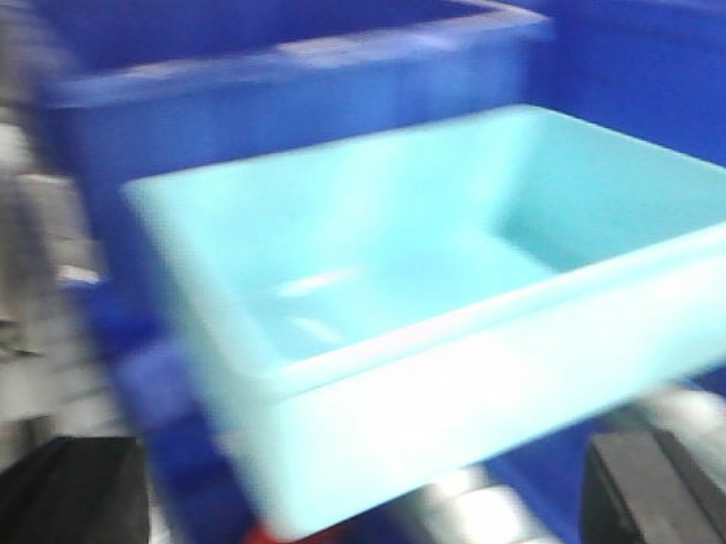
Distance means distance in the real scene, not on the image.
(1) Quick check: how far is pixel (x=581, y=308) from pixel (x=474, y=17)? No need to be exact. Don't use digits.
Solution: Thirty-three centimetres
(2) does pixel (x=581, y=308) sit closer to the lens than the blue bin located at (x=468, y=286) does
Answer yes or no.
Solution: Yes
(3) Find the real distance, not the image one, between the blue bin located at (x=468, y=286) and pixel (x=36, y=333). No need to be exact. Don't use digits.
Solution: Twenty-nine centimetres
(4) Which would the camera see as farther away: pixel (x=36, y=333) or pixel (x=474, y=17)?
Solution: Pixel (x=474, y=17)
